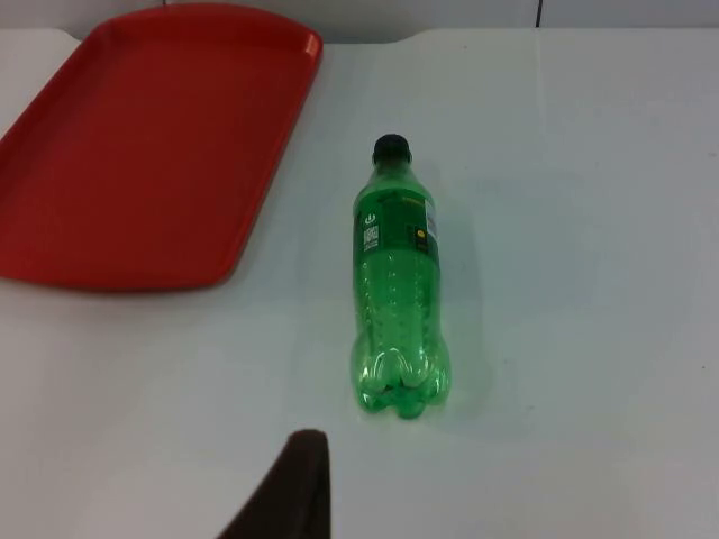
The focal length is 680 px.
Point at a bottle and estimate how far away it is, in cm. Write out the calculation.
Pixel: (396, 304)
Edges: (353, 276), (439, 276)
Size in pixels = 439 - 353 = 86 px
Actual size ≈ 5.8 cm
Distance from the camera = focal length · actual size / size in pixels = 680 · 5.8 / 86 = 45.9 cm
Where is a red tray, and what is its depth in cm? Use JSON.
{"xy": [136, 168], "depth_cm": 61.0}
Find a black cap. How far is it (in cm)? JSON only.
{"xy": [392, 145], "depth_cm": 54.7}
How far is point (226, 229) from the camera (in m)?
0.55
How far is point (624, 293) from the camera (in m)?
0.49
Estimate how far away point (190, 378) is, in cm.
46.6
